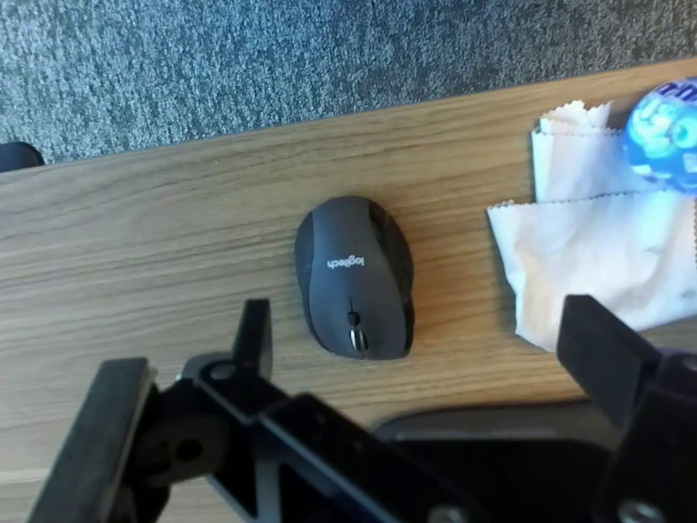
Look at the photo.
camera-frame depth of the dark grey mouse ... 28.9 centimetres
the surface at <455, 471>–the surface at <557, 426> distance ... 27.3 centimetres
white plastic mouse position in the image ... White plastic mouse not visible
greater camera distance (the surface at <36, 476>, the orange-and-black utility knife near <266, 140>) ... Not in the image
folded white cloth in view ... Yep
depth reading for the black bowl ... Not found
